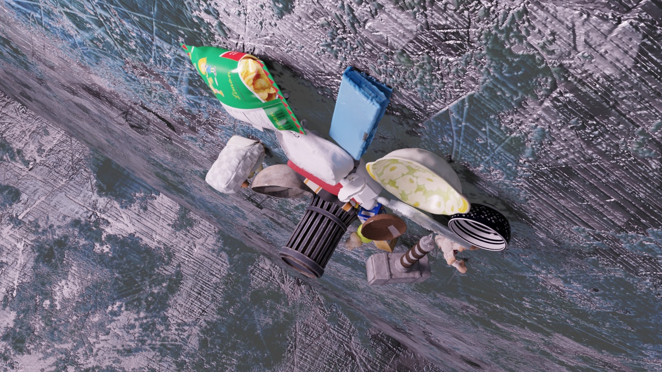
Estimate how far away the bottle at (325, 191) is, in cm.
121.8
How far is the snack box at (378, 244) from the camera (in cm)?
132.5
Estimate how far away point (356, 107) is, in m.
0.858
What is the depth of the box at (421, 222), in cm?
109.0
